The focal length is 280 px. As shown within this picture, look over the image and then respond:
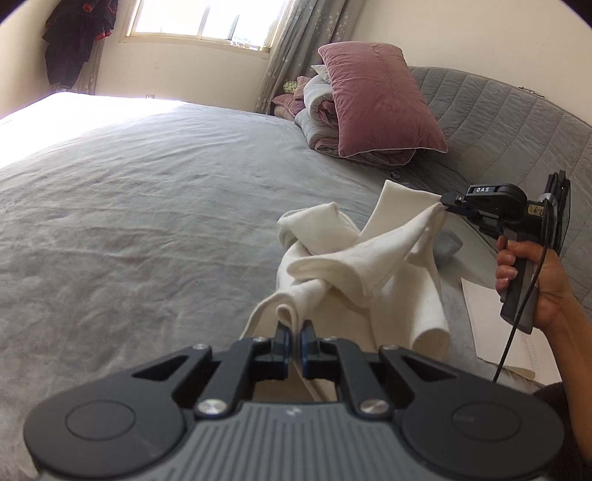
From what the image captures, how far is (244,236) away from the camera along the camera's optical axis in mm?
427

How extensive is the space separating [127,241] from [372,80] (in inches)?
38.86

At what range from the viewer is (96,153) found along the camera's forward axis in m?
0.512

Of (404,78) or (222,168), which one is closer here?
(222,168)

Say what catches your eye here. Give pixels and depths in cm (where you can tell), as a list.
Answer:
- cream white garment [355,256]
- quilted grey headboard [500,115]: 77.5 cm
- grey bed [129,222]: 36.1 cm
- pink pillow [377,103]: 84.6 cm

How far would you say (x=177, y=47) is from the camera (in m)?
1.747

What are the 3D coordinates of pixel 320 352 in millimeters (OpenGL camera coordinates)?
(10, -36, -105)

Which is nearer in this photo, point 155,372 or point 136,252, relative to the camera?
point 155,372

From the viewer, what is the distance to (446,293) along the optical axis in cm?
47.8

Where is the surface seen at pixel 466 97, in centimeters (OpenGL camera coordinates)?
(80.3, 76.3, -93.3)

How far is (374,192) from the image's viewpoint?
0.813 meters

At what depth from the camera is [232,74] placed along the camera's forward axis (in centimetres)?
204.7

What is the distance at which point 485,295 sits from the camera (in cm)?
49.7

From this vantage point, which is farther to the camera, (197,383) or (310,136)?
(310,136)

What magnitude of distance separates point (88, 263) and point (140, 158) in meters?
0.383

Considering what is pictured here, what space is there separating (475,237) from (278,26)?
247.0 centimetres

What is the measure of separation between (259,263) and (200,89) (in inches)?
95.25

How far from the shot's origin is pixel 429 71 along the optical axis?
1.146 meters
